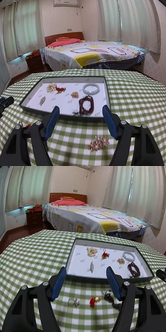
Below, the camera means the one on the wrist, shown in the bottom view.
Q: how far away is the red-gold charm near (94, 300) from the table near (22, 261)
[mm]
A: 291 mm
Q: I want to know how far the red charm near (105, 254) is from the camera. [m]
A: 0.316 m
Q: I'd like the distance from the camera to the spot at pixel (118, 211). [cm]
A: 168.7 cm
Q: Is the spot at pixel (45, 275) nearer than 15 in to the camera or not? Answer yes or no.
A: yes
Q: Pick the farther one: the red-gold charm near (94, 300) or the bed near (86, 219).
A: the bed
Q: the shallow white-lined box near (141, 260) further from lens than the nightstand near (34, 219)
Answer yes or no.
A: no
